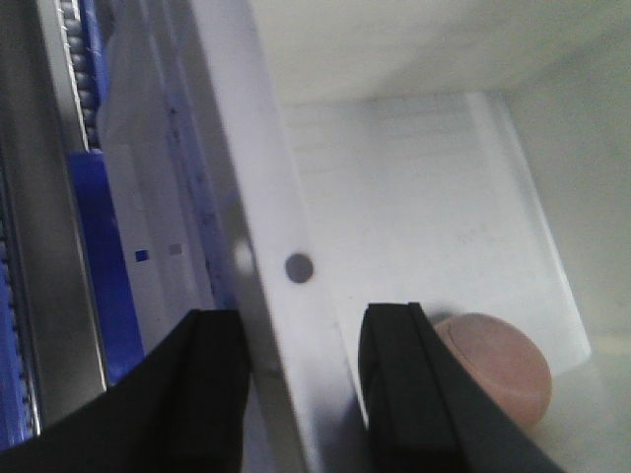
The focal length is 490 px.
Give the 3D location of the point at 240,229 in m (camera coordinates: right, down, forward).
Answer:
(-0.013, 0.003, 0.099)

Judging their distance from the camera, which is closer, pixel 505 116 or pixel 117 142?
pixel 117 142

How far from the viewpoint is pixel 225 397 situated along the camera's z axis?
0.273 feet

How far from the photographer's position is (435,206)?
410mm

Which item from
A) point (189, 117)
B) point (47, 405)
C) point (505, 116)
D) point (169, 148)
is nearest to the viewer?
point (189, 117)

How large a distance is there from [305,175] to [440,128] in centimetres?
15.3

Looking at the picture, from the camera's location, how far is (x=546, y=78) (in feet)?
1.355

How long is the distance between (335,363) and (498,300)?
36.2cm

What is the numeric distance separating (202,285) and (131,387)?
95mm

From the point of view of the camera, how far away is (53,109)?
1.046 feet

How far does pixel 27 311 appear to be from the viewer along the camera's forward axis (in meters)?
0.285

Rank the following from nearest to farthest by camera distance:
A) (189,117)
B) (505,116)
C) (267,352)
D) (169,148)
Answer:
(267,352) < (189,117) < (169,148) < (505,116)

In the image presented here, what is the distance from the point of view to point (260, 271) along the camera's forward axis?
0.093m

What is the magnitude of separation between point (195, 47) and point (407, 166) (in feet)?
1.054

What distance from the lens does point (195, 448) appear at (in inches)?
2.77

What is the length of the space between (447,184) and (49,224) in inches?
12.07

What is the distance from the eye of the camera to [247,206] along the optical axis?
0.095 m

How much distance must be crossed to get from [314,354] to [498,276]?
0.369 meters

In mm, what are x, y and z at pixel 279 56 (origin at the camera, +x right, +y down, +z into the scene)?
(-15, -94, 289)

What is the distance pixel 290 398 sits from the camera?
0.090 meters

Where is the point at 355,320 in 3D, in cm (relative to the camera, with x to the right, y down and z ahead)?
(3.5, 7.2, 32.6)

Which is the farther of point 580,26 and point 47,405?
point 580,26

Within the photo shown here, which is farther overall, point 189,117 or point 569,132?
point 569,132
